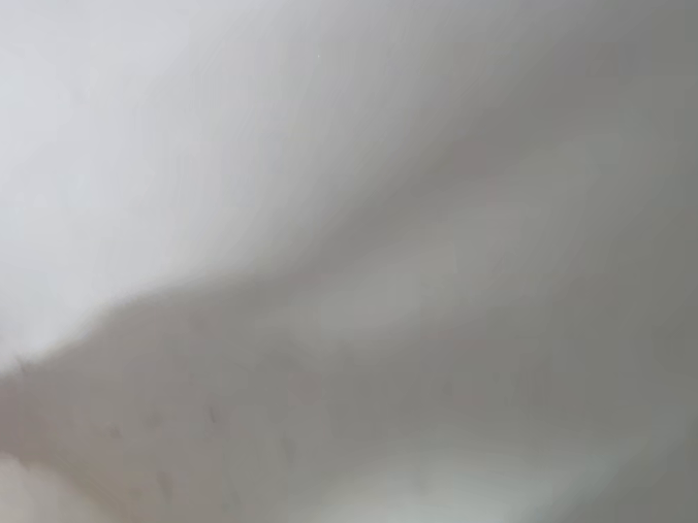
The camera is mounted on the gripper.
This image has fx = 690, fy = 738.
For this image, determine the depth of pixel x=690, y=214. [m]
The estimated depth of pixel x=690, y=214 from the camera is 0.110 m.
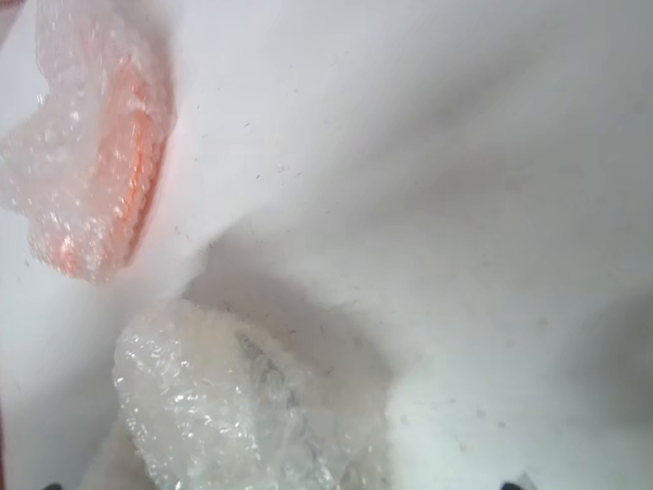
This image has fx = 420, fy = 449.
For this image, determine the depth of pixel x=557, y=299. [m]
The estimated depth of pixel x=557, y=299 from the camera is 0.134 m.
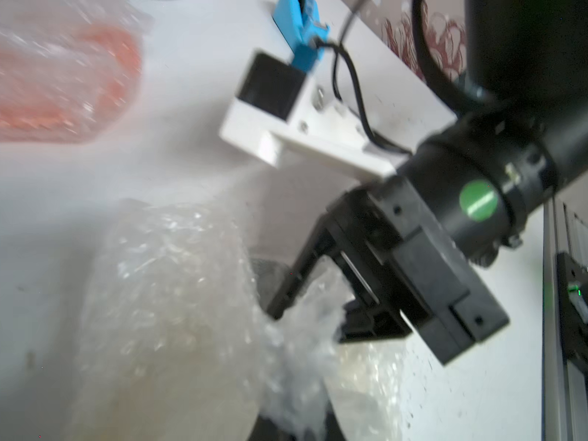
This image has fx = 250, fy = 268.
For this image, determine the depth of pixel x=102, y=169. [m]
The estimated depth of pixel x=102, y=169 from the camera is 0.154 m.
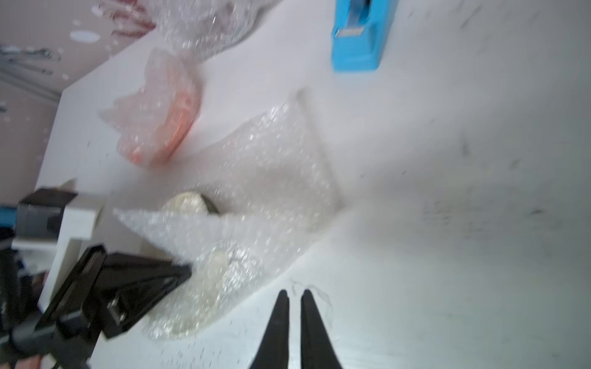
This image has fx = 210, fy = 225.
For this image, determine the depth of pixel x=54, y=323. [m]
The estimated depth of pixel x=54, y=323 from the camera is 0.168 m.
